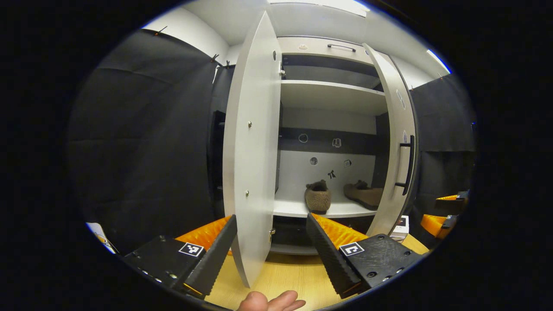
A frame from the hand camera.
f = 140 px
Operator: The spot at pixel 185,205 and the shoe cabinet at 328,93: distance?
Robot: The estimated distance from the shoe cabinet at 328,93 to the spot at pixel 185,205 is 102.5 centimetres.
Operator: Camera distance of the shoe cabinet at 328,93?
Robot: The picture puts the shoe cabinet at 328,93 at a depth of 42.6 centimetres.
Operator: Tell me the distance between the spot at pixel 236,147 and the spot at pixel 158,160.
Robot: Measured point to point, the spot at pixel 236,147 and the spot at pixel 158,160 are 71.9 centimetres apart.
Operator: How far away does the spot at pixel 185,205 sit from the point where this was shot?
Robot: From where the picture was taken, the spot at pixel 185,205 is about 69.9 centimetres away.
Operator: depth check: the spot at pixel 158,160 vs the spot at pixel 236,147, which is farther
Robot: Seen from the camera, of the spot at pixel 158,160 and the spot at pixel 236,147 the further one is the spot at pixel 158,160.
Operator: Determine whether the spot at pixel 295,84 is positioned at a distance of less than 85 centimetres from the camera. Yes or no?
Robot: Yes.
Operator: For this image, is the spot at pixel 255,191 less than 40 centimetres away from the camera? Yes or no?
Robot: Yes.
Operator: Is the spot at pixel 208,85 or the spot at pixel 307,127 the nearer one?
Robot: In the depth comparison of the spot at pixel 208,85 and the spot at pixel 307,127, the closer one is the spot at pixel 307,127.
